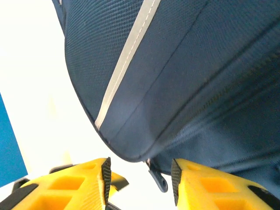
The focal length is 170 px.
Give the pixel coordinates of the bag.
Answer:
(210, 65)

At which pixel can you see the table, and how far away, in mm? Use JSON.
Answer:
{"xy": [35, 87], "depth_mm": 627}

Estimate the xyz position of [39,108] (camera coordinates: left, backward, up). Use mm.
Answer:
(370, -632, -14)

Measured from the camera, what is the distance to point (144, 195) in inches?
13.52

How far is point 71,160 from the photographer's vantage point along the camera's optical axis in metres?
0.630

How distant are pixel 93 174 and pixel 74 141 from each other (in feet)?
1.727

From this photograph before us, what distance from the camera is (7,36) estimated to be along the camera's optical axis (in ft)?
1.914

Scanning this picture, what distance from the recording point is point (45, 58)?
0.550m

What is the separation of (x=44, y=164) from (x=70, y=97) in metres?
0.326

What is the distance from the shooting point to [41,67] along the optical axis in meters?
0.601

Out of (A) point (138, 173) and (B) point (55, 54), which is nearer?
(A) point (138, 173)

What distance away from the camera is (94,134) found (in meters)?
0.435

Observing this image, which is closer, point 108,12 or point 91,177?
point 91,177

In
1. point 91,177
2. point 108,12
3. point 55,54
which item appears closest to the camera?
point 91,177

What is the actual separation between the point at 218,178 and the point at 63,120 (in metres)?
0.583

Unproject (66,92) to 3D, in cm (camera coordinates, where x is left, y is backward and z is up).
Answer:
(21.0, -49.6, 3.6)

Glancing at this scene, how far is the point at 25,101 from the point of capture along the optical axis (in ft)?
1.987

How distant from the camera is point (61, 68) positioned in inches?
18.91

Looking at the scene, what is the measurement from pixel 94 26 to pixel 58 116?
542 mm
